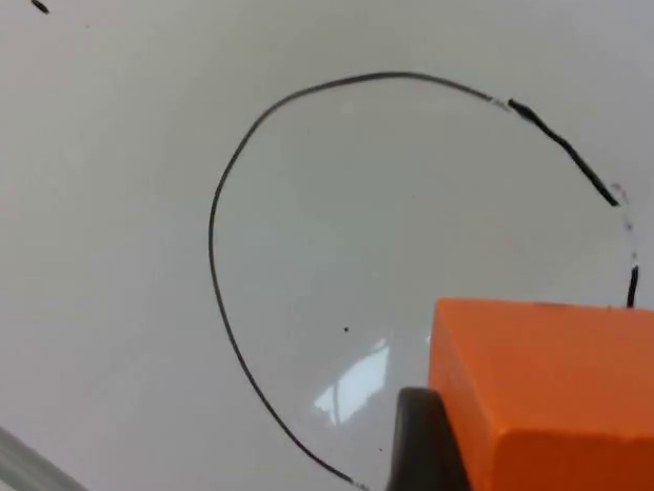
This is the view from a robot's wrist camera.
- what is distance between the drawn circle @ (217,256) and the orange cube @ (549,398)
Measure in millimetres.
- About 137 mm.
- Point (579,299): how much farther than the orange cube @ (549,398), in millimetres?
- Point (579,299) is 117 mm farther back.
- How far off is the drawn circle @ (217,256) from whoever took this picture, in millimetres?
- 205 mm, roughly.
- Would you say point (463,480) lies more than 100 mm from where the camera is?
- no
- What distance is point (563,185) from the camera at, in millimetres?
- Point (563,185) sits about 198 mm away.
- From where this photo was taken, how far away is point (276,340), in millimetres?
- Somewhere near 208 mm.
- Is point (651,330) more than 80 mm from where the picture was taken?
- yes
